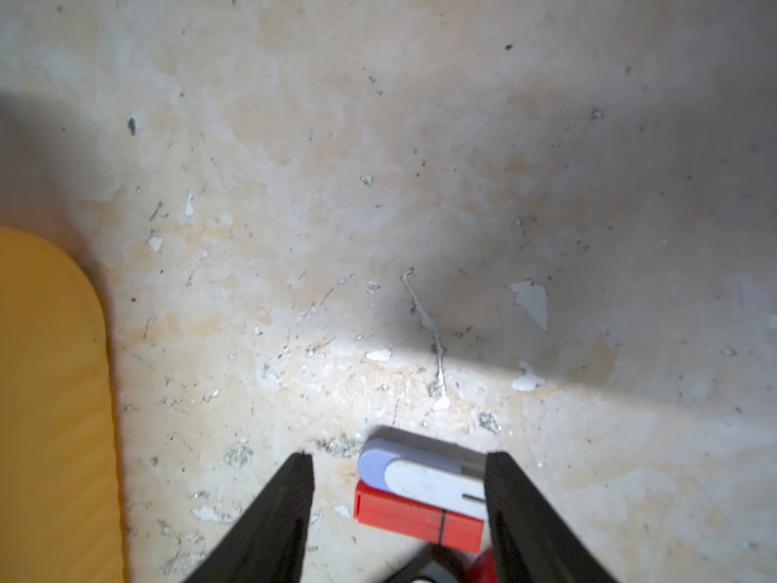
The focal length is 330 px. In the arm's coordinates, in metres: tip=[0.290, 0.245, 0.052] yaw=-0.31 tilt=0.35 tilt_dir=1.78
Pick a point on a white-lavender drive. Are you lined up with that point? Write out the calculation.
White-lavender drive: at (418, 472)
Where the gripper would land: (403, 397)
Gap right in the picture ≈ 0.007 m
Gap up in the picture ≈ -0.028 m
Picture right, in the arm's axes = (cos(yaw), sin(yaw)) = (cos(-0.31), sin(-0.31)) = (0.952, -0.305)
Picture up, in the arm's axes = (-sin(yaw), cos(yaw)) = (0.305, 0.952)
Move = gap right * picture right + gap up * picture up = 0.007 * (0.952, -0.305) + (-0.028) * (0.305, 0.952) = (-0.002, -0.029) m
New position = tip + move = (0.290, 0.245) + (-0.002, -0.029) = (0.288, 0.216) m
Distance to move = sqrt((-0.002)^2 + (-0.029)^2) = 0.029 m
Lined up (within 0.02 m)? 0.029 >= 0.02, so no
